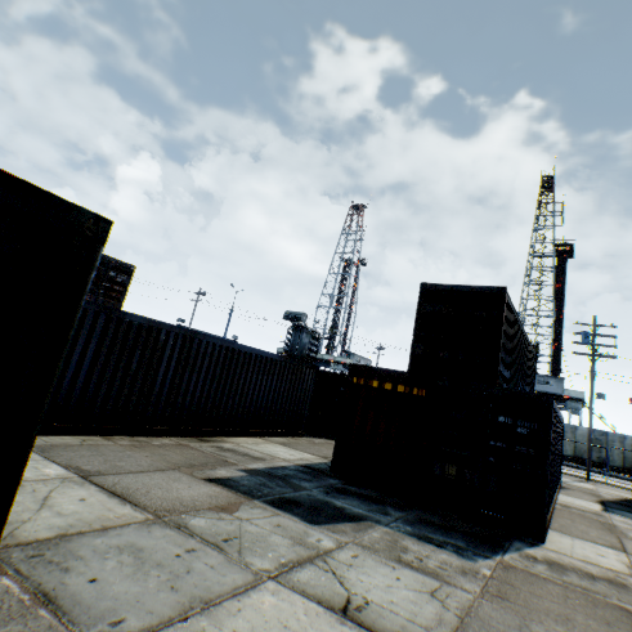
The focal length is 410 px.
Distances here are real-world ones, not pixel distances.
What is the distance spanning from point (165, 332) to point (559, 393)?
4382cm

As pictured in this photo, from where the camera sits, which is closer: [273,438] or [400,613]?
[400,613]

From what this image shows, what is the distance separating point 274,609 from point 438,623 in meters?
1.80

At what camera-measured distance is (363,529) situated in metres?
7.31

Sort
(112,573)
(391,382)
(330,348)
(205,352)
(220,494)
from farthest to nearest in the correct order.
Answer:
(330,348), (205,352), (391,382), (220,494), (112,573)

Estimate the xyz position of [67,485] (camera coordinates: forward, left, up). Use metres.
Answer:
(6.59, 3.73, -2.55)

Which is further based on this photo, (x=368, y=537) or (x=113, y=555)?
(x=368, y=537)

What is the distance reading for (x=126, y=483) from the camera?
7263mm

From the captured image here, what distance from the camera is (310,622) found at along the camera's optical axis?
166 inches

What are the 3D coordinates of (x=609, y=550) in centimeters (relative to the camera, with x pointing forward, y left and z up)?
(928, -648, -515)

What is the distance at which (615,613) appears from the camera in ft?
19.3

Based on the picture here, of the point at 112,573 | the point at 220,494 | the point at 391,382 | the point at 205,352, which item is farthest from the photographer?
the point at 205,352

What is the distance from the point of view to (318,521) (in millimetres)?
7247

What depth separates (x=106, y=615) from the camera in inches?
147

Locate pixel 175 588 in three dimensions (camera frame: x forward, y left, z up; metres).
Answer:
(4.34, 1.37, -2.68)

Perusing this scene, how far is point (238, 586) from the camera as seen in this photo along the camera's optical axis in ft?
15.2

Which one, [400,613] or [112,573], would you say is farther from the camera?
[400,613]

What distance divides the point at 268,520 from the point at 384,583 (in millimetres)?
2155

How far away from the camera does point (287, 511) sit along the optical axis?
747 centimetres

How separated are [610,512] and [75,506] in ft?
54.1

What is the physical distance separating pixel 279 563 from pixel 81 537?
2.32 m

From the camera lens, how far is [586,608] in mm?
5862

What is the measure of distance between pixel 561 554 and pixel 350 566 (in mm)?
5202
